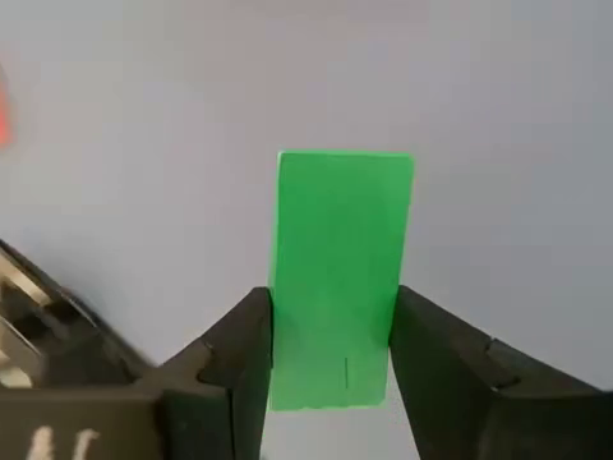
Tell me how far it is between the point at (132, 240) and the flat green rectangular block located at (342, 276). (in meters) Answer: 0.228m
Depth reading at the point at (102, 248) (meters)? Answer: 0.296m
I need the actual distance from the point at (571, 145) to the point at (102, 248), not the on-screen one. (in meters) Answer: 0.290m
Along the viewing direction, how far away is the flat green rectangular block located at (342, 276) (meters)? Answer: 0.094m
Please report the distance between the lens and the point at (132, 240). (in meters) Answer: 0.282m
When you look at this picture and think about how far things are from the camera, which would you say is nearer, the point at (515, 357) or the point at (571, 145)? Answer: the point at (515, 357)
